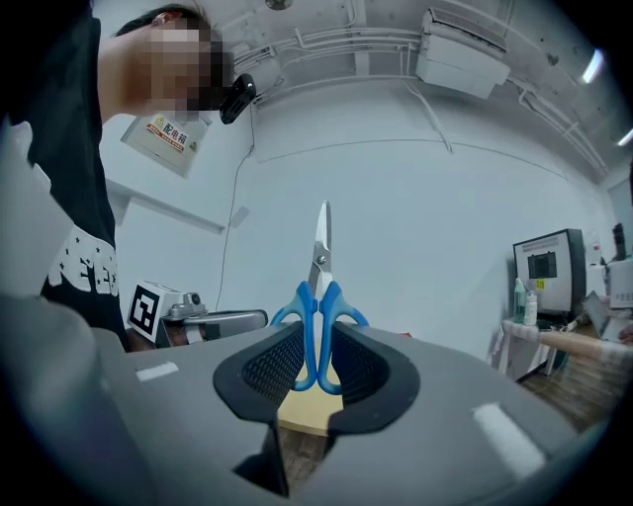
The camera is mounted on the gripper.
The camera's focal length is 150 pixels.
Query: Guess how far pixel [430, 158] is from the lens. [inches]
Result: 34.5 inches
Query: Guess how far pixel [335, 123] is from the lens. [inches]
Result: 43.9 inches
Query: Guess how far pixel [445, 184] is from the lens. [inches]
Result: 32.3 inches
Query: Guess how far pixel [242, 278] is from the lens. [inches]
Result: 40.9 inches
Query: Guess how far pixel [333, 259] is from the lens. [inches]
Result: 36.0 inches
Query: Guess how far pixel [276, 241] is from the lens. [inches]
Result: 40.4 inches
